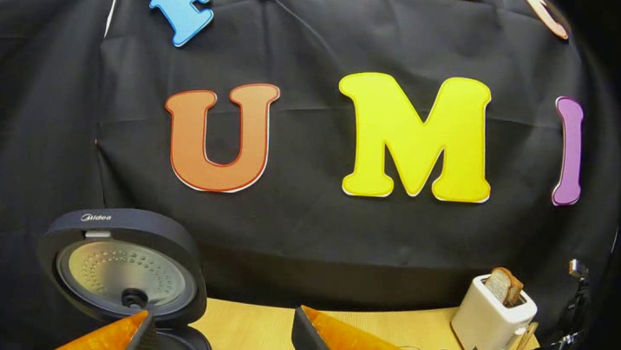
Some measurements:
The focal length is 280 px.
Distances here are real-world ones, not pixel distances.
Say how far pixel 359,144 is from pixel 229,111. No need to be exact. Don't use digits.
Thirteen inches
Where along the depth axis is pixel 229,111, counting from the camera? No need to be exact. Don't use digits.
Twenty-five inches
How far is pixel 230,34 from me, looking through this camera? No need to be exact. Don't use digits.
Twenty-five inches
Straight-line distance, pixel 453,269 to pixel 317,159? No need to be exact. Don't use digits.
Seventeen inches
